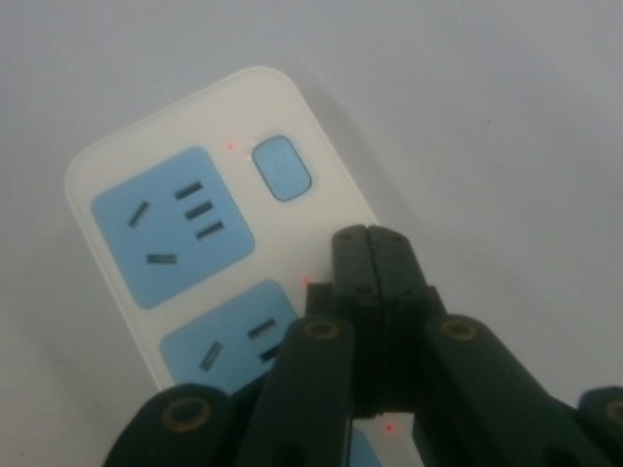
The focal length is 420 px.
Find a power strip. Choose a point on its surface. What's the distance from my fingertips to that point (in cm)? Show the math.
Where the fingertips would meet: pixel (361, 258), depth ≈ 11.2 cm
Power strip: pixel (170, 224), depth ≈ 11.3 cm
Ahead = object depth − fingertip depth = 11.3 − 11.2 = 0.1 cm
Right of the fingertips ≈ -5.1 cm
Down from the fingertips ≈ -0.9 cm
Straight-line distance = √(ahead² + right² + down²) = √(0.1² + (-5.1)² + (-0.9)²) = 5.2 cm
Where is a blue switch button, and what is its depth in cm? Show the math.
Location: (283, 168)
Edges: (266, 141), (297, 195)
Size in pixels = √((297 − 266)² + (195 − 141)²) = 62 px
True size ≈ 1.8 cm
Distance from the camera = focal length × true size ÷ size in pixels = 420 × 1.8 ÷ 62 = 12.2 cm
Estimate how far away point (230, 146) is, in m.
0.117
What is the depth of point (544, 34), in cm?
15.9
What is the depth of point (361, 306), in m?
0.077
